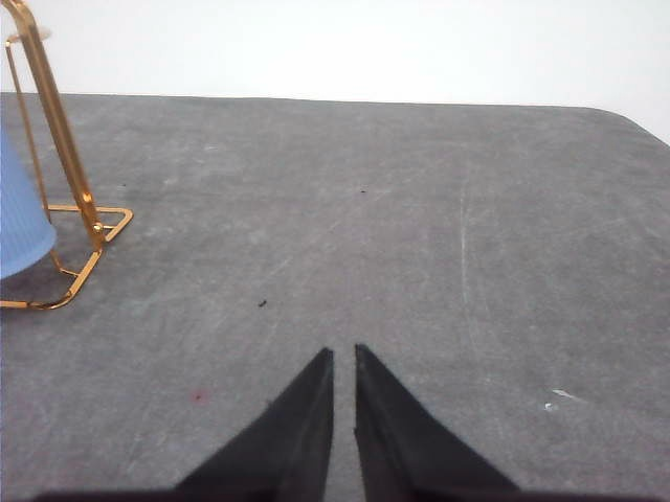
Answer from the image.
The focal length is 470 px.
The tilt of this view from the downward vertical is 56°.
